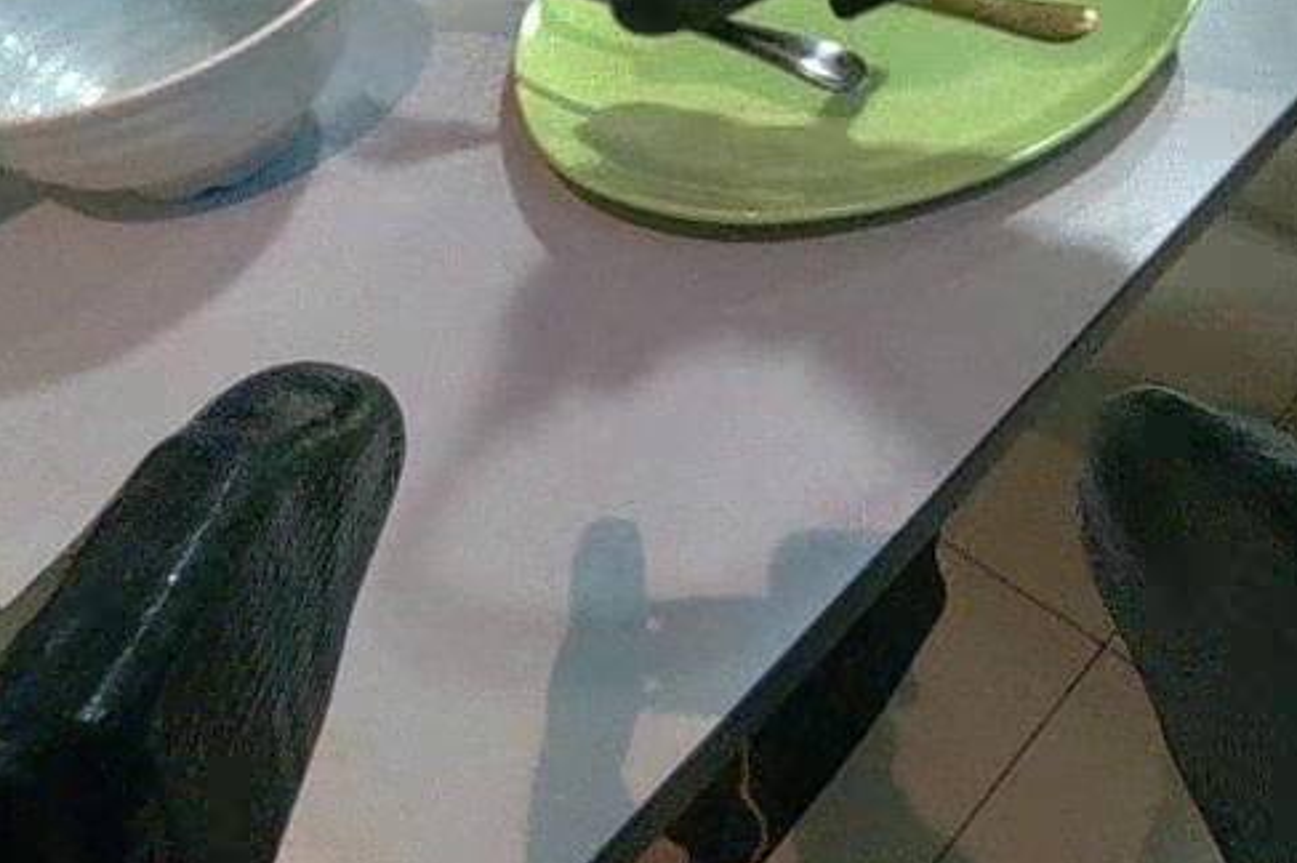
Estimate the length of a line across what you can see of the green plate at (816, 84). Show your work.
Physical size ≈ 20.4 cm
Edge pixels: (530, 135), (1188, 18)
Size in the image = √((1188 - 530)² + (135 - 18)²) = 668 px
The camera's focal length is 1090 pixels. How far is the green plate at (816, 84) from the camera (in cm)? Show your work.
Depth = focal length × physical size / size in the image = 1090 × 20.4 / 668 = 33.3 cm
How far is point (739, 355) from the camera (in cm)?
28.0
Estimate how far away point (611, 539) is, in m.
0.247
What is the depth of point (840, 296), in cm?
28.7
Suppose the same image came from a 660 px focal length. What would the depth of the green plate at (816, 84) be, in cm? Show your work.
Depth = focal length × physical size / size in the image = 660 × 20.4 / 668 = 20.2 cm
